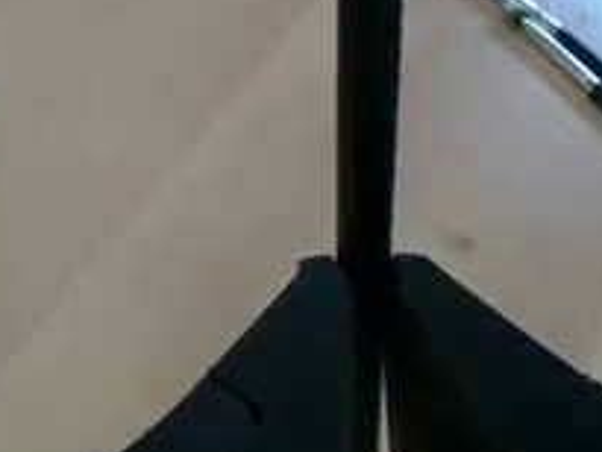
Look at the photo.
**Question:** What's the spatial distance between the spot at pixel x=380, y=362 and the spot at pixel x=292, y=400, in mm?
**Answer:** About 32 mm.

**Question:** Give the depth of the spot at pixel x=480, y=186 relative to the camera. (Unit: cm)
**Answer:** Its depth is about 33.2 cm.

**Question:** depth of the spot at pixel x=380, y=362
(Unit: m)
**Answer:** Maybe 0.103 m.

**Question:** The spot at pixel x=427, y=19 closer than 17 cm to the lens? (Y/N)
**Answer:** N

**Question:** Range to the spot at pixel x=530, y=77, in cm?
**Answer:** About 37.7 cm.

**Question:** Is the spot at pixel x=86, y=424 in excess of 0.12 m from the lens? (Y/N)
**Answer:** Y

